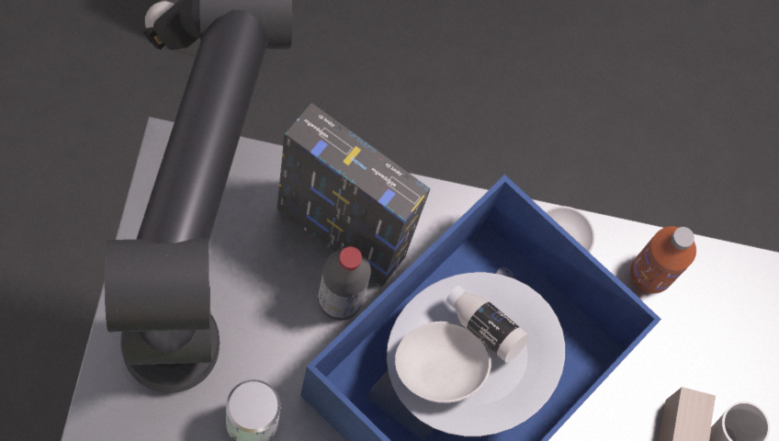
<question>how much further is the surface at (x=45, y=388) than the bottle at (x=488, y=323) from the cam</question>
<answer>0.95 meters</answer>
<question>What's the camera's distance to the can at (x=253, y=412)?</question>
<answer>1.96 meters</answer>
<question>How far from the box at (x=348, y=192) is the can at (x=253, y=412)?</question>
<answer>0.33 meters</answer>
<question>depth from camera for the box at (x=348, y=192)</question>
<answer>1.94 meters</answer>
